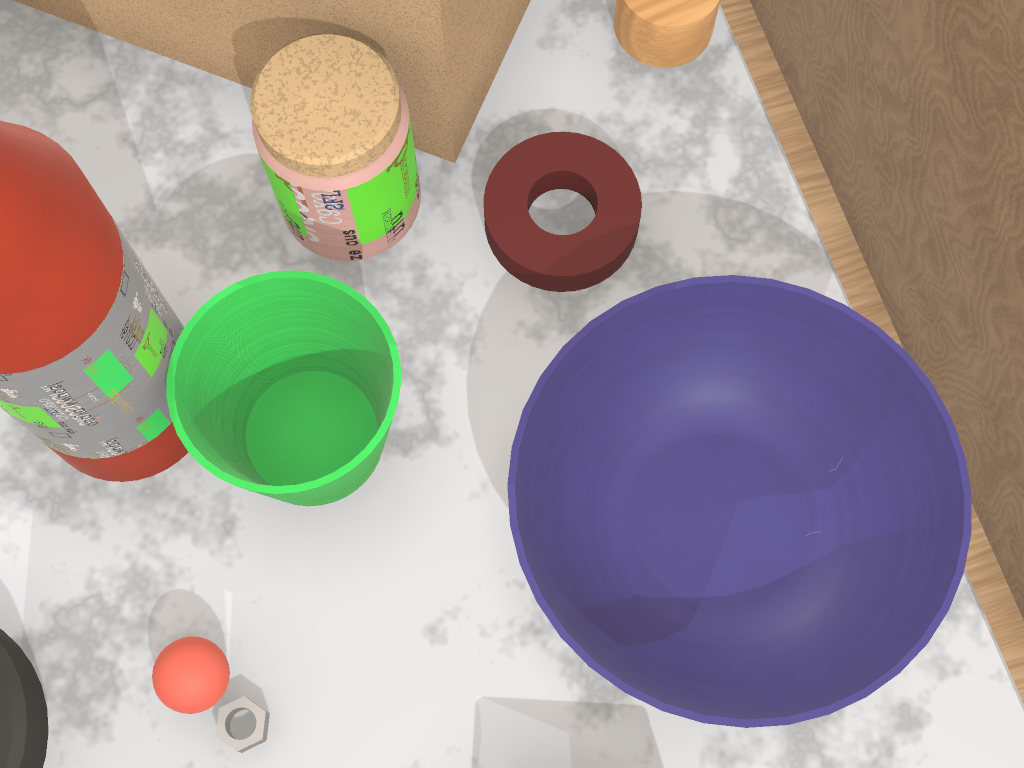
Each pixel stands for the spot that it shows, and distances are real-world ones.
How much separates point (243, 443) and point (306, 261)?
92 millimetres

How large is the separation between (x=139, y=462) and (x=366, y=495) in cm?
9.7

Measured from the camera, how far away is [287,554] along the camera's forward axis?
0.608 metres

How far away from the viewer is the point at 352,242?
62.4 cm

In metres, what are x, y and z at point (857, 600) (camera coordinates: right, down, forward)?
(0.142, 0.089, 0.582)

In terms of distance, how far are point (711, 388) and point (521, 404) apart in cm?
8.4

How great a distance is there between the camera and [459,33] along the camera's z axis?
0.583 m

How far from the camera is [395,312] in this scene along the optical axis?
0.642m

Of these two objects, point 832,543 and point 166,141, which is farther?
point 166,141

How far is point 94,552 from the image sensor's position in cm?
60.9

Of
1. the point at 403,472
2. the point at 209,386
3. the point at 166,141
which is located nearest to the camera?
the point at 209,386

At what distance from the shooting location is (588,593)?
580 millimetres

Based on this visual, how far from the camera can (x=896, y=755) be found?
58.1cm

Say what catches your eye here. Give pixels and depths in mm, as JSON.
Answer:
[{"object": "cup", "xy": [286, 386], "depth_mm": 627}, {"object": "nut", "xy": [228, 715], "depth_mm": 579}]

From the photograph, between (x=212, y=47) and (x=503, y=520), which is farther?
(x=212, y=47)

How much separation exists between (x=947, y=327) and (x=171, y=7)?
94.3 cm

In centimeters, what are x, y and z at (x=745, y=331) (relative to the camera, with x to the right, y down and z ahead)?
(10.0, -2.2, 60.4)

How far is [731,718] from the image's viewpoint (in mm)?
530
